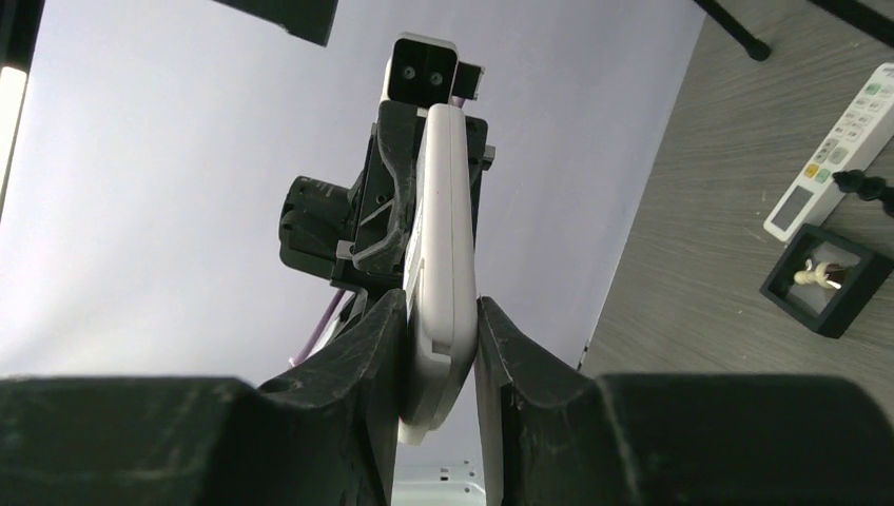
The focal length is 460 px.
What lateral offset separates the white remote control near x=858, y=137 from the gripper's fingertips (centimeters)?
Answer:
It's 32.1cm right.
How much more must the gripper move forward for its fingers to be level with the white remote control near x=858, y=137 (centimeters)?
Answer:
21.3cm more.
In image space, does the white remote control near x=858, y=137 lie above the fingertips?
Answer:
Yes.
